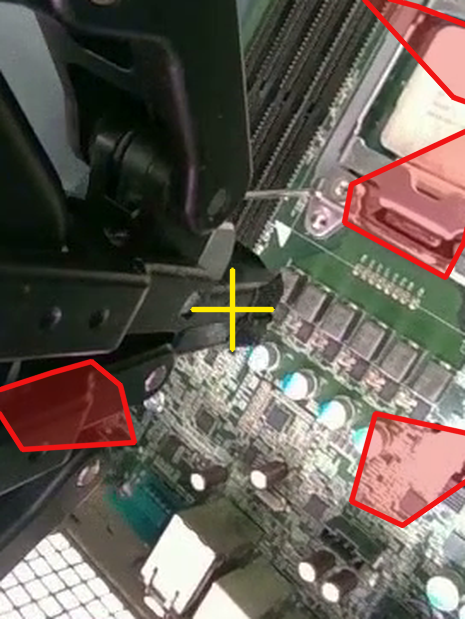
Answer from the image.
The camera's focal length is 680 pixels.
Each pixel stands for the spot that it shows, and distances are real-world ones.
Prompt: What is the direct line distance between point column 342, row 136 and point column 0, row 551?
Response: Around 15.2 cm.

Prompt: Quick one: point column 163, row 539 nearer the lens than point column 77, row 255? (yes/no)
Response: No.

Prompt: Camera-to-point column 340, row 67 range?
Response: Around 20.7 cm.

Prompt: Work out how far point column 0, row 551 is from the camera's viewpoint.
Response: Around 10.2 cm.

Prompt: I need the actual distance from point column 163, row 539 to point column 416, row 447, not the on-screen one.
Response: Around 7.6 cm.

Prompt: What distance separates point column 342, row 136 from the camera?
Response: Around 20.5 cm.

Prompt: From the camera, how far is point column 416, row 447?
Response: Around 19.3 cm.

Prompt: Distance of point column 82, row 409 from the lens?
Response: Around 10.1 cm.

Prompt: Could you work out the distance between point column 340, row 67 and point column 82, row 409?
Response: Around 15.0 cm.

